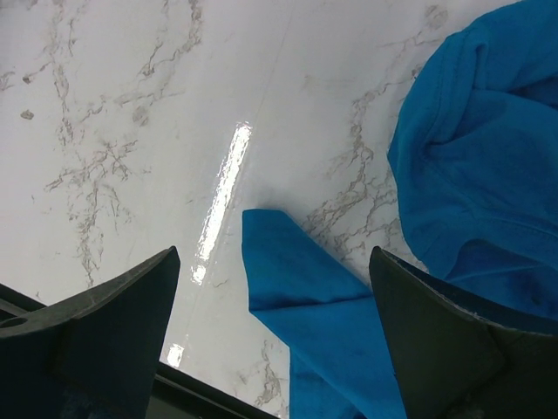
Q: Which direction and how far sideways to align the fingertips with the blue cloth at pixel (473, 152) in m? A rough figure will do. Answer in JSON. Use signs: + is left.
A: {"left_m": -0.10}
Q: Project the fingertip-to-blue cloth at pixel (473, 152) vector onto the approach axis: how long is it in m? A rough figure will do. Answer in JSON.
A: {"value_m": 0.05}
